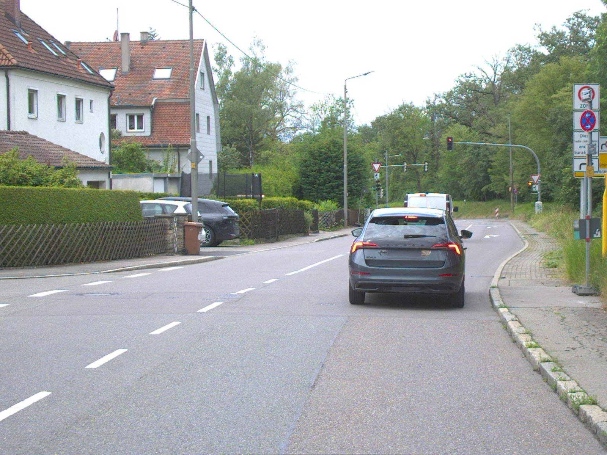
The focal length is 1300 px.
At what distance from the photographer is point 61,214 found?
30.0m

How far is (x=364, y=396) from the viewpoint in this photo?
1051 centimetres

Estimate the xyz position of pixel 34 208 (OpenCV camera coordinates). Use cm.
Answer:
(-603, -42, 2924)

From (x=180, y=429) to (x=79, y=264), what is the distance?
70.2 feet

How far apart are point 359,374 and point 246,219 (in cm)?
3349

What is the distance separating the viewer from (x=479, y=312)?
726 inches

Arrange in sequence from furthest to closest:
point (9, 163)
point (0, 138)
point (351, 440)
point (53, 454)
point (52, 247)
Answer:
point (0, 138) → point (9, 163) → point (52, 247) → point (351, 440) → point (53, 454)

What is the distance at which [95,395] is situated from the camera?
33.7 feet

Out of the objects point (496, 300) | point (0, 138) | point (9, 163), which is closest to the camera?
point (496, 300)

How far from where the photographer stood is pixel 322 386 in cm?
1110

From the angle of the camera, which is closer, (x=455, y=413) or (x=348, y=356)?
(x=455, y=413)

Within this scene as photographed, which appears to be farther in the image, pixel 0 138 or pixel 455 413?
pixel 0 138

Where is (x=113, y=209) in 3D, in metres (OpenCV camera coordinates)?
(-4.74, -0.43, 32.49)

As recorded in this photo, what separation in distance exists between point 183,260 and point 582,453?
23628 mm

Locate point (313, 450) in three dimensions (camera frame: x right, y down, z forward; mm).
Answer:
(62, 1401, 8222)

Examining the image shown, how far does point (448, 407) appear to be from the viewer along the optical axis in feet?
32.4

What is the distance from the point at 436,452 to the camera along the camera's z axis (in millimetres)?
8090

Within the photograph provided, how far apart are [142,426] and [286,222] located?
44282 mm

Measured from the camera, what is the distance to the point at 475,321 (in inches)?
683

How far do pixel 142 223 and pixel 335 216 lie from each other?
122 ft

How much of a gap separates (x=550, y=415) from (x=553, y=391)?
1.25 meters

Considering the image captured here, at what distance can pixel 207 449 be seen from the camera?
8129 millimetres
